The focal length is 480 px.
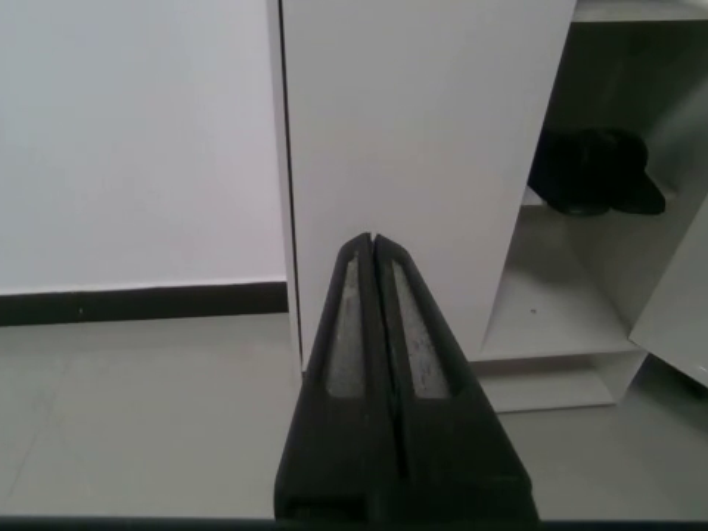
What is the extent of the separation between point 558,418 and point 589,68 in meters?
0.512

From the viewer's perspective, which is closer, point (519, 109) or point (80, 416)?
point (519, 109)

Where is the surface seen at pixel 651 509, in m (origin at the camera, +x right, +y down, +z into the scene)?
(0.385, 0.317, 0.639)

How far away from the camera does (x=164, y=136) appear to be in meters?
0.674

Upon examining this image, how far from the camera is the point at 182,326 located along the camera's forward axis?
2.771 feet

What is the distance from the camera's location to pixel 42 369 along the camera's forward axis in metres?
0.770

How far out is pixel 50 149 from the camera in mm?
665

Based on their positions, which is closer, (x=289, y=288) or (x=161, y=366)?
(x=289, y=288)

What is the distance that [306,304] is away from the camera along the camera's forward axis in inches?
21.00

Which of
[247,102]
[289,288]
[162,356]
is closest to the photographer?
[289,288]

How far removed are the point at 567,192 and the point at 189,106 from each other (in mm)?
495

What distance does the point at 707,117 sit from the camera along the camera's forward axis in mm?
555

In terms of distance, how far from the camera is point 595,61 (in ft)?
2.261

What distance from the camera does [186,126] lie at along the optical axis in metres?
0.669

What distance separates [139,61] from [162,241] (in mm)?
275

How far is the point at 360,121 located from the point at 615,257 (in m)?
0.502

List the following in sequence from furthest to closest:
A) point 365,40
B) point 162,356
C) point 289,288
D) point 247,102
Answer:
point 162,356 > point 247,102 > point 289,288 > point 365,40

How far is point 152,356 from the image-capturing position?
79.5 centimetres

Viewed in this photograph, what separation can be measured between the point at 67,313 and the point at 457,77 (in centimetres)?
75.2

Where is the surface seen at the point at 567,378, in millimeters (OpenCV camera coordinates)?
(333, 177, 772)

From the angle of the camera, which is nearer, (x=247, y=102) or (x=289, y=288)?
(x=289, y=288)

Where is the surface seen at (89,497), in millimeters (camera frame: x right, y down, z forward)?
(-348, 305, 617)

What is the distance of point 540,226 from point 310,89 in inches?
23.71
